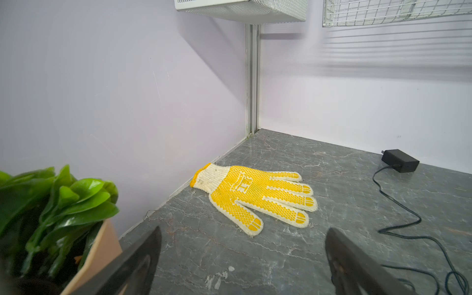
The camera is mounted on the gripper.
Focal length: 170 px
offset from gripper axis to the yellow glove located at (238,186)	right by 0.2 cm / down by 12.4 cm
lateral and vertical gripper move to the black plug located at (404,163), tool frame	right by 34.5 cm / down by 9.8 cm
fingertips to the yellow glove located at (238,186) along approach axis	19.2 cm
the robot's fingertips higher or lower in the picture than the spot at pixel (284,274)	higher
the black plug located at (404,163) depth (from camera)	34.3 cm
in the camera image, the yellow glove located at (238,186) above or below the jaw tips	above
